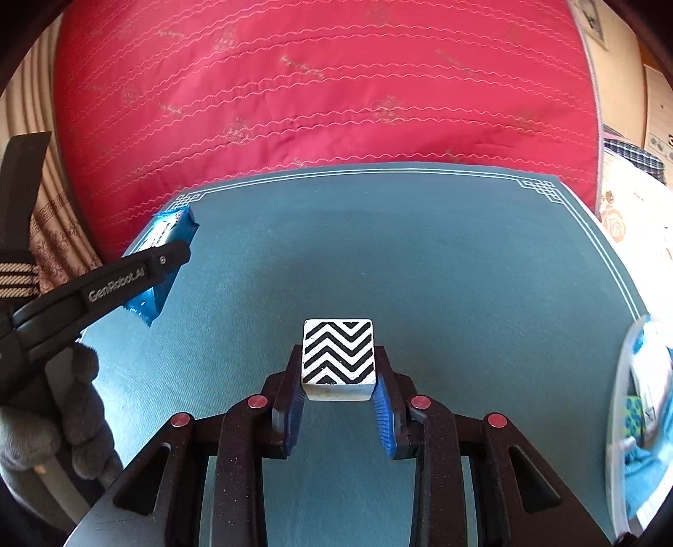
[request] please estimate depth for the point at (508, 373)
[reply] 131 mm.
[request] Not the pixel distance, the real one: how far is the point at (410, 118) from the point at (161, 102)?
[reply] 566 mm.
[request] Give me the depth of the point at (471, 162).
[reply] 446 mm.
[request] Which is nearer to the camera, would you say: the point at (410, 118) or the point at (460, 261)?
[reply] The point at (460, 261).
